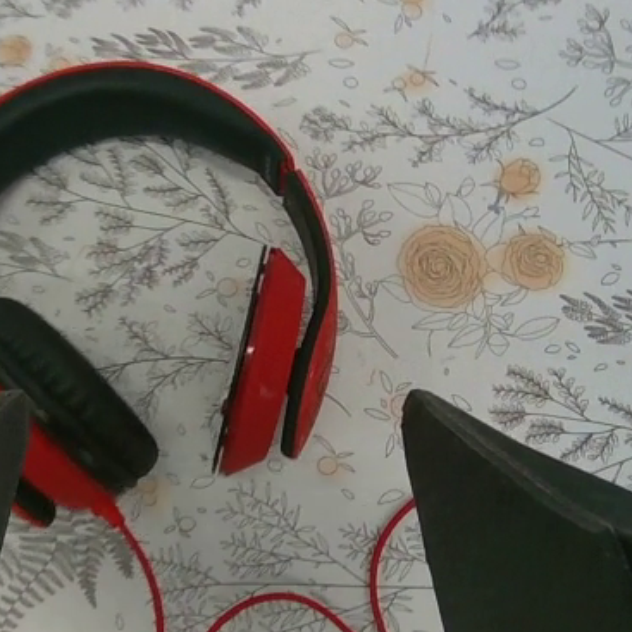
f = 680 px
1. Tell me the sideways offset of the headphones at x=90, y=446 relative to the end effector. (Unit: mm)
left by 41 millimetres
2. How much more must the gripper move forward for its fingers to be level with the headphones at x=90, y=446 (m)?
around 0.030 metres
